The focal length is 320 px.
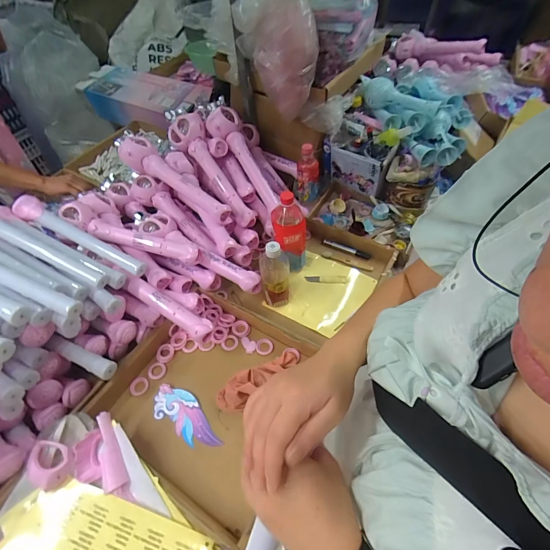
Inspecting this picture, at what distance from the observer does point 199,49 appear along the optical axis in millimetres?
1299

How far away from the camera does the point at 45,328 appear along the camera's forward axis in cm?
54.6

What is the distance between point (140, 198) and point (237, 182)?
0.262 metres

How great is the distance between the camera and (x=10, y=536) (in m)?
0.480

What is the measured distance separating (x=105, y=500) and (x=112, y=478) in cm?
3.2

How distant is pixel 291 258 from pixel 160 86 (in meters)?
0.907

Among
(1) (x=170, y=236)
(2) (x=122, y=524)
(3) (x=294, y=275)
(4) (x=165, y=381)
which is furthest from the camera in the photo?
(3) (x=294, y=275)

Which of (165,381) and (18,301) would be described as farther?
(165,381)

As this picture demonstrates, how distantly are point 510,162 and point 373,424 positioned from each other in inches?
10.02

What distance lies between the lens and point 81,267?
0.607 metres

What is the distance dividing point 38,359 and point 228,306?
36.6cm

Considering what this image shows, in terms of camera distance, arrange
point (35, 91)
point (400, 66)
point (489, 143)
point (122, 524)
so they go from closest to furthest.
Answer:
point (122, 524) < point (489, 143) < point (400, 66) < point (35, 91)

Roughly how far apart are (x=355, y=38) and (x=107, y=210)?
0.733 meters

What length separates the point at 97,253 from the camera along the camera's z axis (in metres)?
0.669

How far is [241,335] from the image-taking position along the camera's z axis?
0.722 metres

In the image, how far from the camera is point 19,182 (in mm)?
849

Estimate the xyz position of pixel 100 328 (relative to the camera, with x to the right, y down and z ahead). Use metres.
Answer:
(-0.368, 0.112, 0.665)

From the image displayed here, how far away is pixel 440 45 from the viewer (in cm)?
128.3

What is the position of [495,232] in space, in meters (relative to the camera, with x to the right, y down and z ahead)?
(0.165, -0.032, 0.236)

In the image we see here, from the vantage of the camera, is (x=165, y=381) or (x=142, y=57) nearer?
(x=165, y=381)

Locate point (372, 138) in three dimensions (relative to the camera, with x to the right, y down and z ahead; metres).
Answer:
(0.256, -0.359, 0.831)

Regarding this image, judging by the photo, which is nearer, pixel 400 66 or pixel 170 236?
pixel 170 236

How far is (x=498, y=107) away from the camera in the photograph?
44.68 inches
